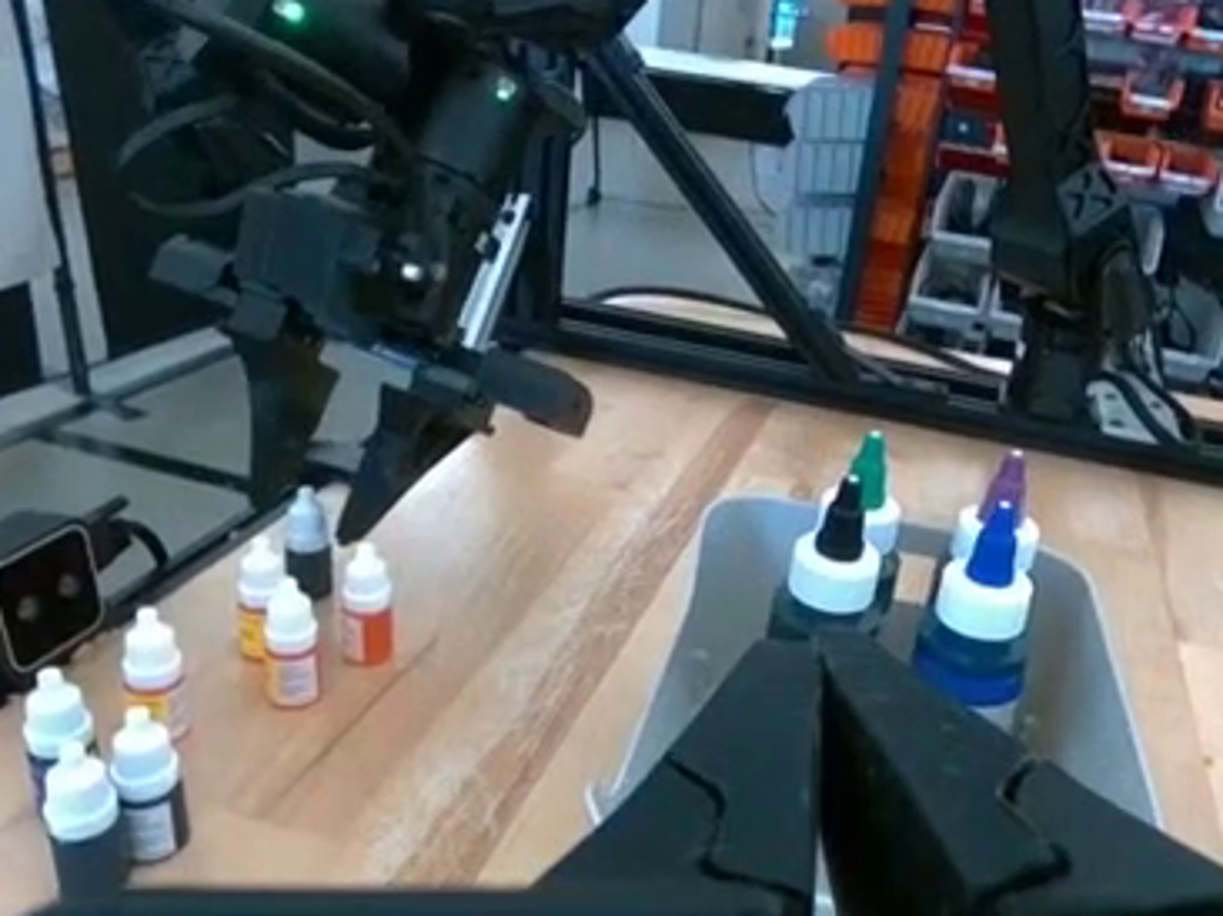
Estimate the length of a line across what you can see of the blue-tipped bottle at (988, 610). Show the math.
Physical size ≈ 2.8 cm
Opposite edges: (936, 595), (1026, 621)
Apparent size = √((1026 − 936)² + (621 − 595)²) = 94 px
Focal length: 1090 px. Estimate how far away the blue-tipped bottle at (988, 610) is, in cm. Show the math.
Distance from the camera = focal length × physical size / apparent size = 1090 × 2.8 / 94 = 32.5 cm
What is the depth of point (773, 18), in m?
4.353
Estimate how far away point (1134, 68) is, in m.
2.090
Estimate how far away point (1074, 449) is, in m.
0.692
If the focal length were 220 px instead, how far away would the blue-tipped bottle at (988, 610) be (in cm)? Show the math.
Distance from the camera = focal length × physical size / apparent size = 220 × 2.8 / 94 = 6.6 cm
